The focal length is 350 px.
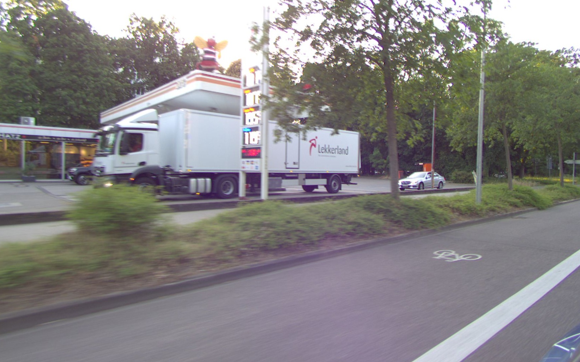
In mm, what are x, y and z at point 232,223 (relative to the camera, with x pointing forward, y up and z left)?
(6839, -796, 1127)

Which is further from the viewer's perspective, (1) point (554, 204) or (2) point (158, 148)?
(1) point (554, 204)

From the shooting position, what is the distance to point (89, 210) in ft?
17.4

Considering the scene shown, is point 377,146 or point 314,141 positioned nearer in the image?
point 314,141

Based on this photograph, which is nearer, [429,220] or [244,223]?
[244,223]

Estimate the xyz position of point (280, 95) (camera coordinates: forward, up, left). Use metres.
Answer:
(9.65, 2.28, 0.26)

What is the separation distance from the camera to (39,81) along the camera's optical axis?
37.9 m

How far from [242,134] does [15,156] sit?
66.6ft

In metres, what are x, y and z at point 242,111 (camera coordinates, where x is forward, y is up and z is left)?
(13.67, 2.65, 1.86)

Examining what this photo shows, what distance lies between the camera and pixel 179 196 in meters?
16.4

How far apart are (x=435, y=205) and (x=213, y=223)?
6.48m

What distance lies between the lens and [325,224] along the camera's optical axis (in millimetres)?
7156

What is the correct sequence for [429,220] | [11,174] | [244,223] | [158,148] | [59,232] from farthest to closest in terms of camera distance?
1. [11,174]
2. [158,148]
3. [429,220]
4. [244,223]
5. [59,232]

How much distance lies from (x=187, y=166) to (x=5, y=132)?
64.5 ft

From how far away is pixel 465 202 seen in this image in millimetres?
11680

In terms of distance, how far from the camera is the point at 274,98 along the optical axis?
9.13 metres

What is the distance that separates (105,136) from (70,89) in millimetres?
32846

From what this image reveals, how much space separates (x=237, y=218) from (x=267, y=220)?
2.47 ft

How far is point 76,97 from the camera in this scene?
38.6 m

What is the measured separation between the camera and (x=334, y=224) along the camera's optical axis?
762 cm

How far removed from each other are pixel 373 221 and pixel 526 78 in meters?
12.7

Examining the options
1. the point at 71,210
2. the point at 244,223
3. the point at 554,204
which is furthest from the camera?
the point at 554,204

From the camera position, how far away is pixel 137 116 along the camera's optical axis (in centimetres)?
1333
